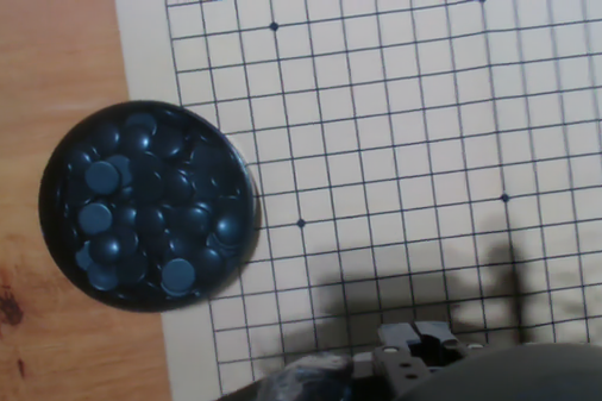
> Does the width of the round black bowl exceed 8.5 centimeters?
Yes.
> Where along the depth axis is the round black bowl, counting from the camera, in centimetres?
Around 33.9 centimeters.
